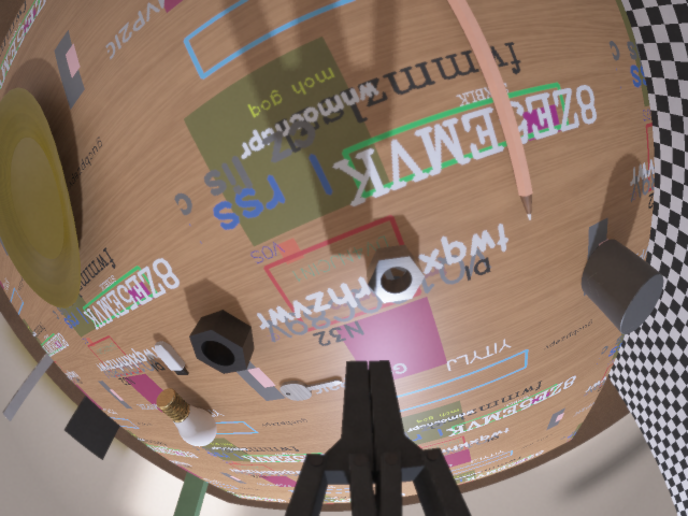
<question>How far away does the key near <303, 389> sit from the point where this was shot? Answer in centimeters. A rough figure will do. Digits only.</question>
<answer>20</answer>
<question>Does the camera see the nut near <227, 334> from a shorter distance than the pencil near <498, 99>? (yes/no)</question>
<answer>No</answer>
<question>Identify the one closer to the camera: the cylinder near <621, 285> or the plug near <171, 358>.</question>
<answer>cylinder</answer>
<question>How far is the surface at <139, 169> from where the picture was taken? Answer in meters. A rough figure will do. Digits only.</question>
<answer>0.12</answer>
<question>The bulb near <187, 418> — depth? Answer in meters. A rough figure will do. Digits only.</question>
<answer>0.20</answer>
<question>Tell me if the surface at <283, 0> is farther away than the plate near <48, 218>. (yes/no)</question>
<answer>No</answer>
